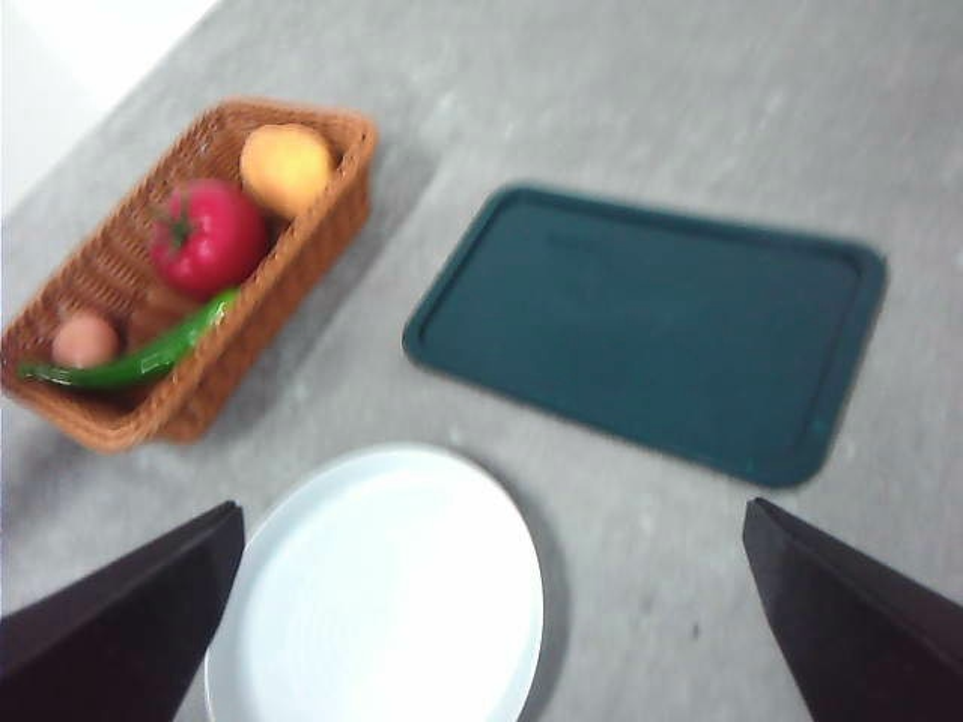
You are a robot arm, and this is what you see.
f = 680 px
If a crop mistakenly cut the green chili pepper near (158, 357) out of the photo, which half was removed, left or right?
left
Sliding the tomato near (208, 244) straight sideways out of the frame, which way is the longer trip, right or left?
right
